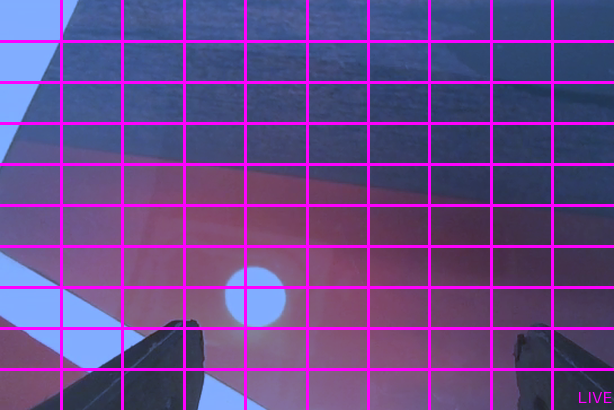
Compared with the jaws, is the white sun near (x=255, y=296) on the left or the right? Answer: Left
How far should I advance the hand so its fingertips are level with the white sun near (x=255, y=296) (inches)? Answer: 2.7 in
